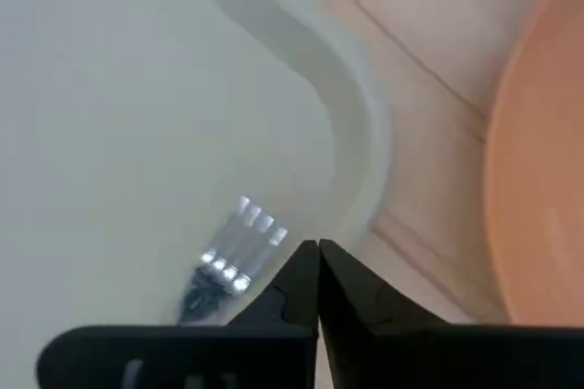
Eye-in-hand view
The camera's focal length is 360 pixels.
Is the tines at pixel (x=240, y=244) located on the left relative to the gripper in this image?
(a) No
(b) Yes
(b) Yes
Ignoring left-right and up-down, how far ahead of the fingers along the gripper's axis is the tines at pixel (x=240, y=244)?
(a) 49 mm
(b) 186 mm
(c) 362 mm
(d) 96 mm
(a) 49 mm
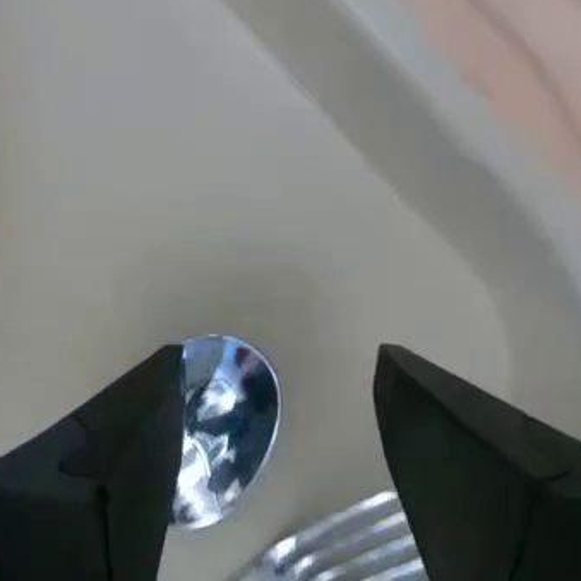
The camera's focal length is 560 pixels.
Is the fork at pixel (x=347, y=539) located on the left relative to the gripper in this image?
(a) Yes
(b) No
(b) No
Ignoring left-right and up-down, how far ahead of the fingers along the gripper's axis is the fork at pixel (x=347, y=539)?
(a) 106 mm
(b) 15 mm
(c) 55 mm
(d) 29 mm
(b) 15 mm
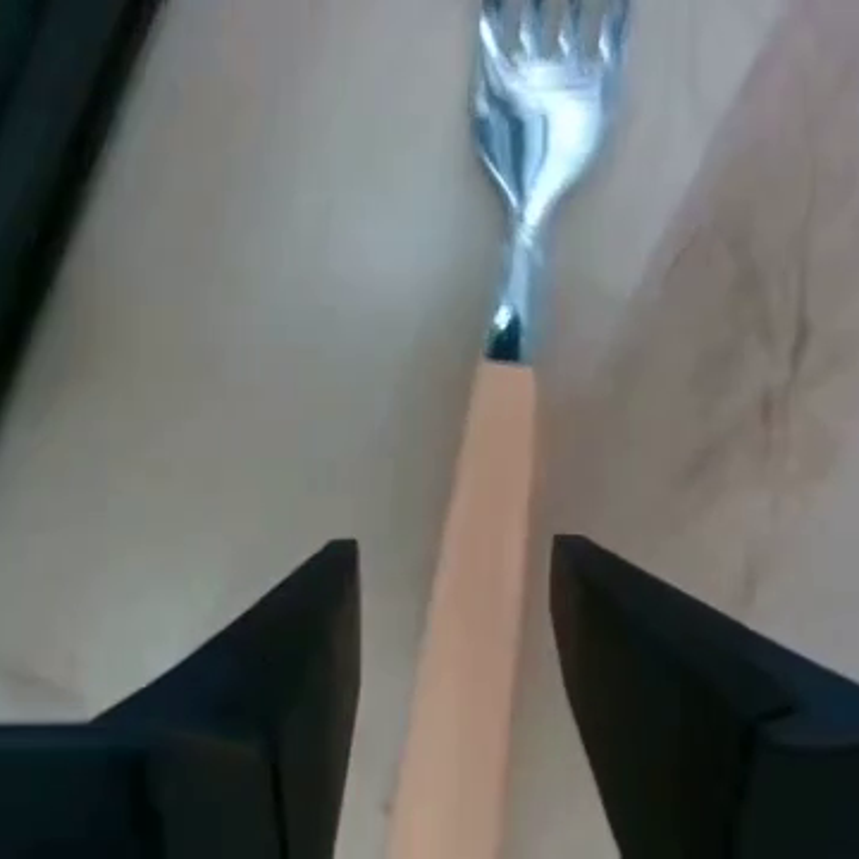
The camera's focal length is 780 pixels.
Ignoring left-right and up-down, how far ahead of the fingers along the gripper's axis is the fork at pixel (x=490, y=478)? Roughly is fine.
24 mm
